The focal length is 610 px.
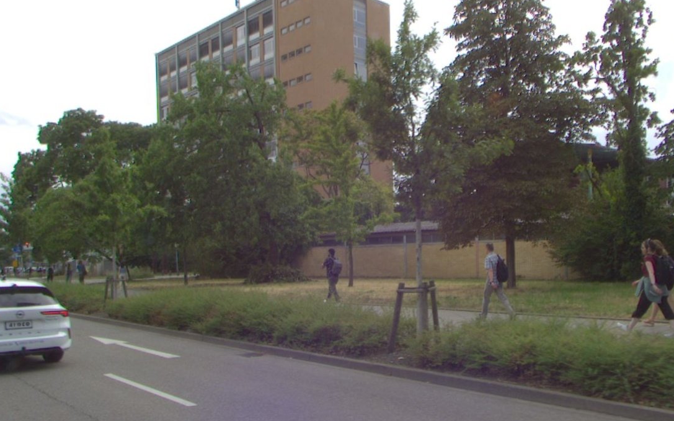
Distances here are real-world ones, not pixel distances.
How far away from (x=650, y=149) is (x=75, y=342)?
22.3m

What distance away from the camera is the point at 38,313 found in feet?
30.6

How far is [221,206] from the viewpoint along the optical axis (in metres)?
32.4

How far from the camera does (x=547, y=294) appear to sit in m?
19.2

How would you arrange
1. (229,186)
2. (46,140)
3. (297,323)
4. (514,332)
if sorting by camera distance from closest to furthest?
1. (514,332)
2. (297,323)
3. (229,186)
4. (46,140)

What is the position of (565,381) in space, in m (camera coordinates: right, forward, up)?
(2.64, 6.83, -1.89)

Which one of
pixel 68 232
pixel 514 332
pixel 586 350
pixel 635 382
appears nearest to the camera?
pixel 635 382

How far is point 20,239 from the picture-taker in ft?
104

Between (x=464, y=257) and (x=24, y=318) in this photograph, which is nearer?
(x=24, y=318)

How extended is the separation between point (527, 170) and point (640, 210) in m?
4.97

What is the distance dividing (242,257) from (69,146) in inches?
1504

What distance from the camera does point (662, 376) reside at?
19.7 feet

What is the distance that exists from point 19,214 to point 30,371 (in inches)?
965

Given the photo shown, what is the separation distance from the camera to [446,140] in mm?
9661

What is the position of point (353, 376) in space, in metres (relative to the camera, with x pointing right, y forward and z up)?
(0.25, 8.62, -2.30)

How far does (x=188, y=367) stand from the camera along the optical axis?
378 inches

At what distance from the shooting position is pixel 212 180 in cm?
3344

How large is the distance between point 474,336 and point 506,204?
41.9ft

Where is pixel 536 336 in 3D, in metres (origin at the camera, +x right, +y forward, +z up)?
(2.43, 7.24, -1.48)

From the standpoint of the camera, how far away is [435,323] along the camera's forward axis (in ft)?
32.0

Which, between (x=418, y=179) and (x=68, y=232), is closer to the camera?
(x=418, y=179)

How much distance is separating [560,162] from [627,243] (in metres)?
7.79
